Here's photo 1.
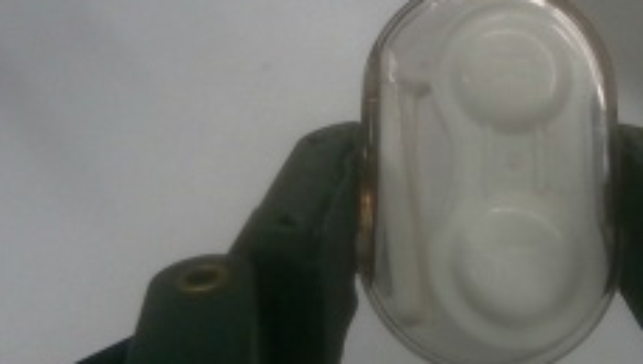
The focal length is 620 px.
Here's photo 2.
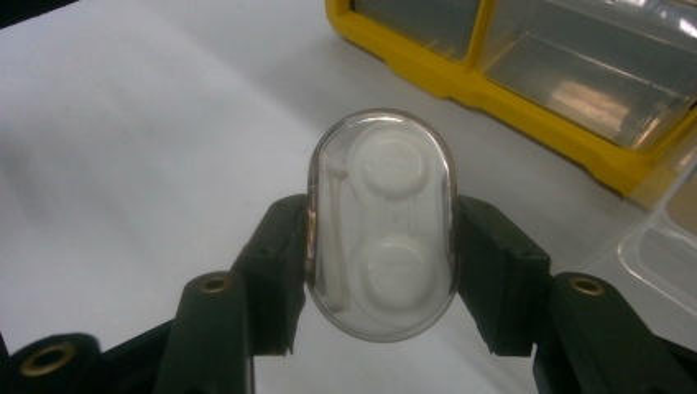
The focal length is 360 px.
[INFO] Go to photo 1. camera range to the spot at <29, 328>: 7.5 inches
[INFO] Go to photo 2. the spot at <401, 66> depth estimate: 10.8 inches
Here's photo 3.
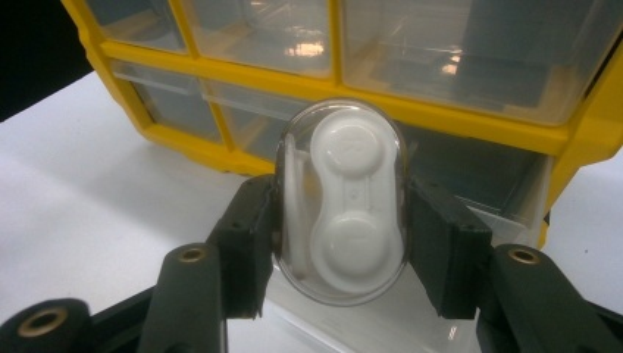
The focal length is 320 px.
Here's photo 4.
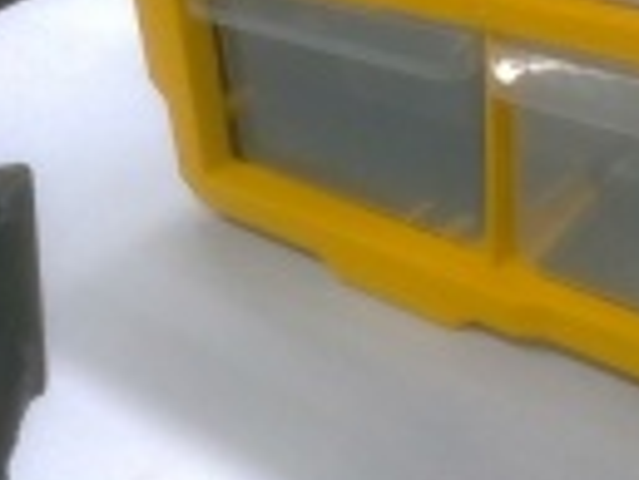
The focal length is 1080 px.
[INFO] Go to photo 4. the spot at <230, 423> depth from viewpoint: 13.1 inches
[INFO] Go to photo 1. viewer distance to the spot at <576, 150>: 3.0 inches
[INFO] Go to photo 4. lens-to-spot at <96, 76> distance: 20.9 inches
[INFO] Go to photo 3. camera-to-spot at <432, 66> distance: 6.2 inches
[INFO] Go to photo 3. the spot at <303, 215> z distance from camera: 3.2 inches
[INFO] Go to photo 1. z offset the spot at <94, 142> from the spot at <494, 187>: 5.3 inches
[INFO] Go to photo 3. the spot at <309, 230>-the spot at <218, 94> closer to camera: The spot at <309, 230>
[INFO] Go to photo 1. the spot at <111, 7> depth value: 9.2 inches
